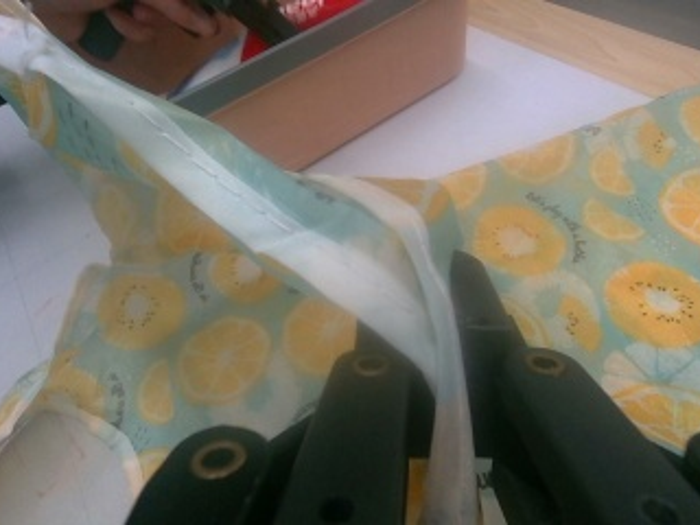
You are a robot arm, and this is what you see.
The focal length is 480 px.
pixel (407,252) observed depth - 9.0 centimetres
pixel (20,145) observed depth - 42.5 centimetres
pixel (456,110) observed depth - 33.6 centimetres
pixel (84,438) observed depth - 22.7 centimetres
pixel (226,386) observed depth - 21.5 centimetres
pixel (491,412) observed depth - 7.3 centimetres
